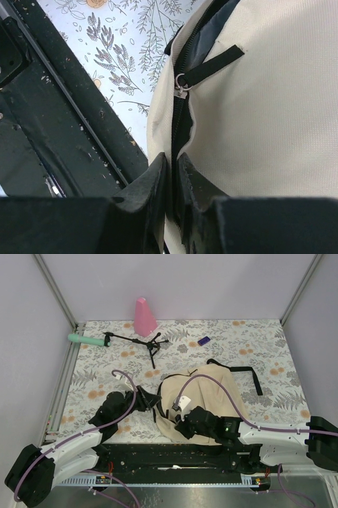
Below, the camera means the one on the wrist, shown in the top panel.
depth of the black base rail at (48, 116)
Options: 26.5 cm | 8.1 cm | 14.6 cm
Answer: 26.5 cm
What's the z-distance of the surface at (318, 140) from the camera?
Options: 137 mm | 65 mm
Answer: 137 mm
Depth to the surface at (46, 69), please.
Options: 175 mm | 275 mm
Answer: 275 mm
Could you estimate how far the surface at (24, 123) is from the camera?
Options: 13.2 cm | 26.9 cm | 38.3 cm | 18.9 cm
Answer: 26.9 cm
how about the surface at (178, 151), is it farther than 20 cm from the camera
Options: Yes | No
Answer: No
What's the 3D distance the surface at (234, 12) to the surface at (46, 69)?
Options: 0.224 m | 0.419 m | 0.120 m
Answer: 0.224 m
